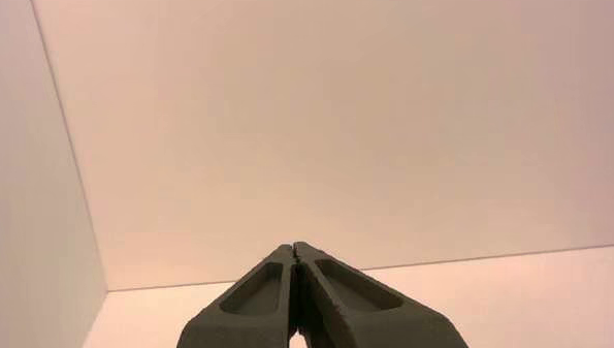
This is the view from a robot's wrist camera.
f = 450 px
From where the picture was taken, the spot at <393, 29> is about 60.3 cm away.
The scene depth at the spot at <481, 14> is 60.8 cm.
In this image, the depth of the spot at <341, 8> is roughly 58.7 cm.
In this image, the depth of the spot at <45, 199> is roughly 54.5 cm.
In camera coordinates, the spot at <417, 112> has a depth of 64.7 cm.
The spot at <415, 41> lies at a distance from the spot at <481, 14> of about 8.9 cm.
Measured from the camera, the spot at <188, 120> is 62.2 cm away.
